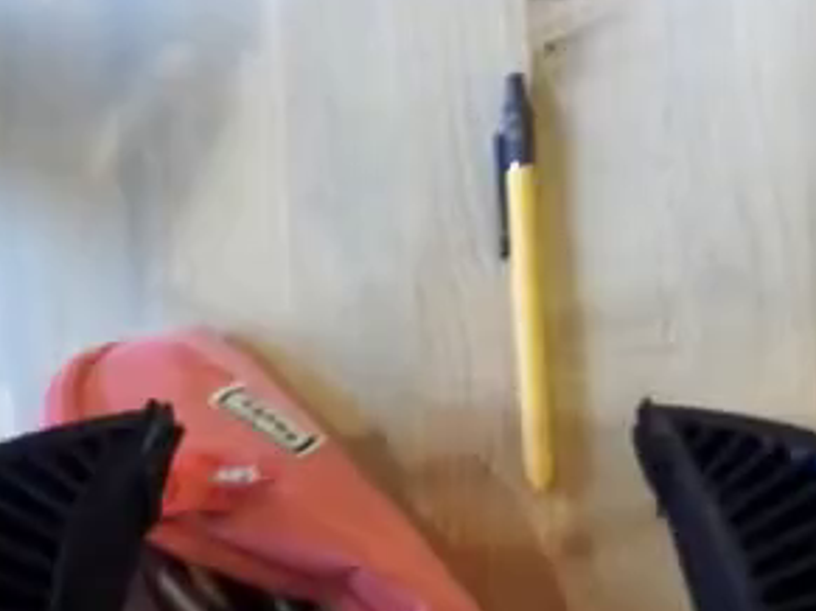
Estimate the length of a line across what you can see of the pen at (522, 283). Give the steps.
Real size ≈ 14.5 cm
Opposite edges: (510, 77), (535, 488)
Apparent size = √((535 − 510)² + (488 − 77)²) = 412 px
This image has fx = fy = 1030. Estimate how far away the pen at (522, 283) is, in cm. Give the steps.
Depth = focal length × real size ÷ apparent size = 1030 × 14.5 ÷ 412 = 36.2 cm
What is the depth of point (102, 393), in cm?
33.1
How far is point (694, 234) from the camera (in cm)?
35.7
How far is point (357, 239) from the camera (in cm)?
37.8
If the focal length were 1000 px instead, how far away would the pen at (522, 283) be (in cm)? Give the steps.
Depth = focal length × real size ÷ apparent size = 1000 × 14.5 ÷ 412 = 35.2 cm
